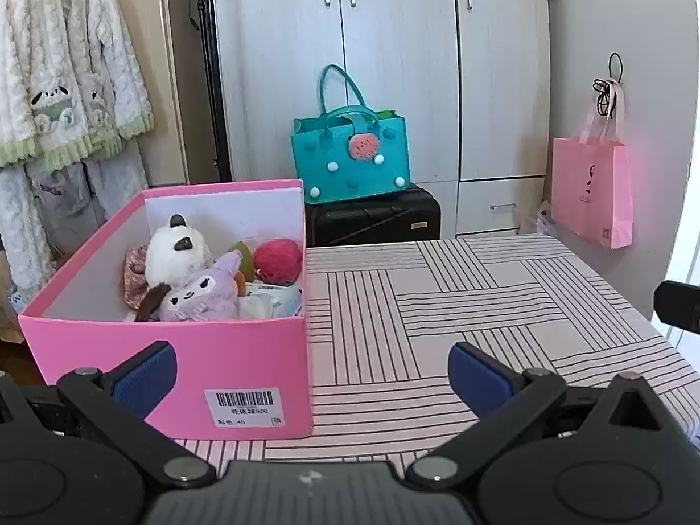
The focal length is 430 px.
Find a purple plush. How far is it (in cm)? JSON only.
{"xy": [209, 297], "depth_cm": 35.0}
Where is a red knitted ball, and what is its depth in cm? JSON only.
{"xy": [278, 258], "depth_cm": 48.4}
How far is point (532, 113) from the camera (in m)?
1.207
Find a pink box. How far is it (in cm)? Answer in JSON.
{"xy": [73, 325], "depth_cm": 23.9}
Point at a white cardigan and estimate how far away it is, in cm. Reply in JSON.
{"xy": [60, 86], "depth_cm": 82.6}
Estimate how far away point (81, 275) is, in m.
0.340
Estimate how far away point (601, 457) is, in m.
0.051
